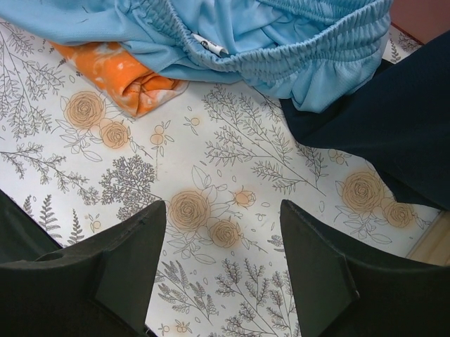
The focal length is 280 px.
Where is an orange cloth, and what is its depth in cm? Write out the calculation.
Position in the image: (135, 87)
Edge pixels: (105, 90), (127, 51)
Size in the image = sqrt((127 - 105)^2 + (90 - 51)^2) = 45 px
Physical size: about 4.0 cm
Depth = focal length * physical size / size in the image = 280 * 4.0 / 45 = 24.9 cm
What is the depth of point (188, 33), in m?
0.208
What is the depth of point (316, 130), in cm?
25.3
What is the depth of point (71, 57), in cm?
25.4
